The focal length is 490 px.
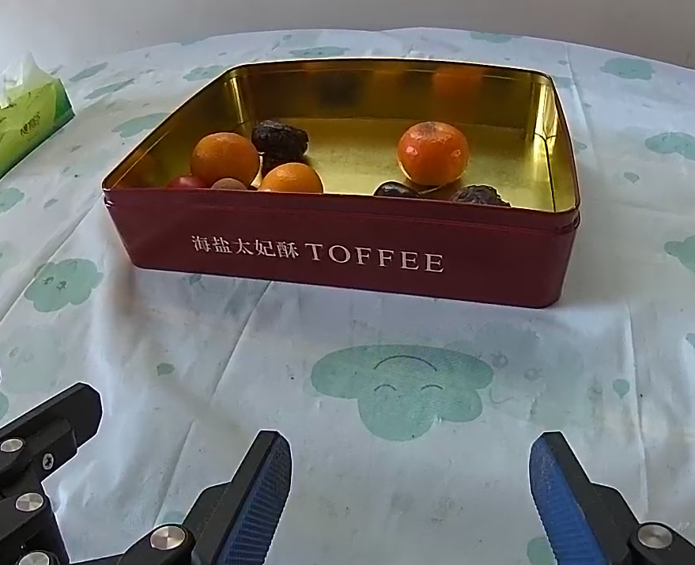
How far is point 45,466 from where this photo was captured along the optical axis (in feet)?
0.365

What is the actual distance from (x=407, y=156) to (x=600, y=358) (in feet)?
0.506

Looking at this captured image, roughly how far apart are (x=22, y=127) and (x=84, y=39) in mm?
581

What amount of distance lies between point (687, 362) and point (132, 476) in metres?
0.237

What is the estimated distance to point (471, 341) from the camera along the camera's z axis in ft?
0.649

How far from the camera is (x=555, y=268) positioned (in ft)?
0.628

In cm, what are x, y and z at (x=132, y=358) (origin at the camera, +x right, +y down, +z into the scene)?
(-10.1, 3.3, 21.1)

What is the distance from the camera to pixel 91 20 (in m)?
0.785

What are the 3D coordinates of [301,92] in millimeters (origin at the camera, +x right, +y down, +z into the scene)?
(-38, -145, 353)

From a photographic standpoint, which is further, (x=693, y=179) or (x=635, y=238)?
(x=693, y=179)

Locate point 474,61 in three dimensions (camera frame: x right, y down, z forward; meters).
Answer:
(0.123, -0.229, 0.452)

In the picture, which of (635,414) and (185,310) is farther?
(185,310)

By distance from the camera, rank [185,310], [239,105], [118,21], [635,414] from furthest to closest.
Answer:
[118,21], [239,105], [185,310], [635,414]

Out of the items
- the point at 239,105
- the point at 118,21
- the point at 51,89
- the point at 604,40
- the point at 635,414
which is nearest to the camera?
the point at 635,414

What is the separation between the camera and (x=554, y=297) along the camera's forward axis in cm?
20.4

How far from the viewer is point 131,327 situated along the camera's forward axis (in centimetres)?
22.5

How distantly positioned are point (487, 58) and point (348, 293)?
36.5cm

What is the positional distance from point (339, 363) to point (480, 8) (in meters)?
0.604

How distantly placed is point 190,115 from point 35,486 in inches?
10.55

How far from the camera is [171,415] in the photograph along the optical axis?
18.6cm

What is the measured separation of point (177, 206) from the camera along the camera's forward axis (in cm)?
22.0

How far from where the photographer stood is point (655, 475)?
141mm

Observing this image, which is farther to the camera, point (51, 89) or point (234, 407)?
point (51, 89)
